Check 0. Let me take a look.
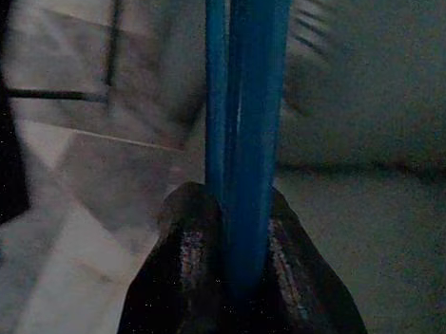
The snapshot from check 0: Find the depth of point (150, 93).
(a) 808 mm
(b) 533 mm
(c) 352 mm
a
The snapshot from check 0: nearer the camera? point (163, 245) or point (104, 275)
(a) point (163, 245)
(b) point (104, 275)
a
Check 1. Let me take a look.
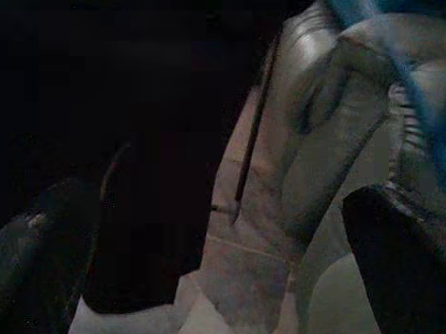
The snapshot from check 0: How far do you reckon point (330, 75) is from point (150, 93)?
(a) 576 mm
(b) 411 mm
a
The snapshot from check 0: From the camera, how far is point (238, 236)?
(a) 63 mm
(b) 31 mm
a
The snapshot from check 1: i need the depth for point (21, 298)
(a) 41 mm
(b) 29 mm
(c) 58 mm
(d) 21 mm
c
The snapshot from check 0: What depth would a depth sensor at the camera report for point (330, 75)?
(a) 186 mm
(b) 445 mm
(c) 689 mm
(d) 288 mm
d
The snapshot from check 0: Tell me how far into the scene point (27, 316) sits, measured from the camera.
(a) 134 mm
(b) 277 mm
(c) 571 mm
c
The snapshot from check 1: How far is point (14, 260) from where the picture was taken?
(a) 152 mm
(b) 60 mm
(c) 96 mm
b
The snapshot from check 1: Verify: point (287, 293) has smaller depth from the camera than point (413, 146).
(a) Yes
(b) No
b
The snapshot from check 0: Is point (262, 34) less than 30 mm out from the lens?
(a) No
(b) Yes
a
